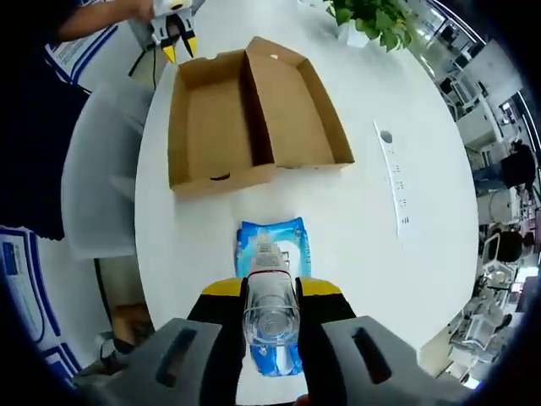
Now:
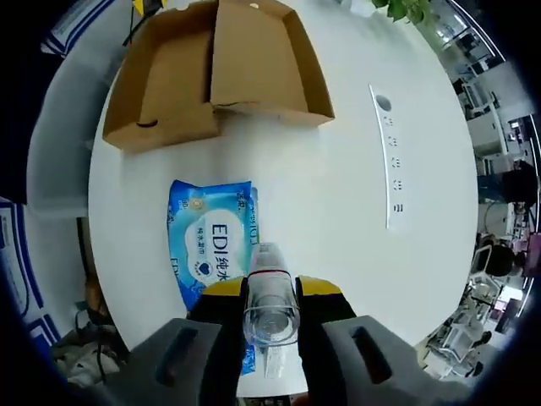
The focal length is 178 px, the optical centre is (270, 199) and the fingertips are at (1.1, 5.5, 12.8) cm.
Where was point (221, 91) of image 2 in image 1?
[278, 153]
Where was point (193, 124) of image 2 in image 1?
[259, 178]
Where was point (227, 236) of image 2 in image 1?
[289, 260]
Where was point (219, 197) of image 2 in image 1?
[280, 231]
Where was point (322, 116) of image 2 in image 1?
[346, 163]
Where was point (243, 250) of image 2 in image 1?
[300, 271]
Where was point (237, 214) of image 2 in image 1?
[295, 243]
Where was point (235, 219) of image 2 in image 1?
[293, 246]
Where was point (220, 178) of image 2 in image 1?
[273, 216]
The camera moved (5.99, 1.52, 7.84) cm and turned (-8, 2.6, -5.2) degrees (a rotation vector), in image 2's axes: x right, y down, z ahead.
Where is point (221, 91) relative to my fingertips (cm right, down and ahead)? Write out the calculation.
Match in image 1: (278, 153)
Lens distortion: too large to triangulate
Estimated depth ≈ 15.8 cm
Right of the camera ≈ -5.2 cm
Down from the camera ≈ -11.4 cm
From the fingertips = (right, down, depth) - fingertips = (-5.2, -11.4, 15.8) - (1.1, 5.5, 12.8) = (-6.3, -16.9, 3.0) cm
Between the fingers? no
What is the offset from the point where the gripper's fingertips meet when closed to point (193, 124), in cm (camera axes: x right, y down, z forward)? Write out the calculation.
Match in image 1: (259, 178)
Lens distortion: too large to triangulate
Estimated depth ≈ 18.2 cm
Right of the camera ≈ -9.0 cm
Down from the camera ≈ -8.8 cm
From the fingertips = (right, down, depth) - fingertips = (-9.0, -8.8, 18.2) - (1.1, 5.5, 12.8) = (-10.1, -14.3, 5.4) cm
Between the fingers? no
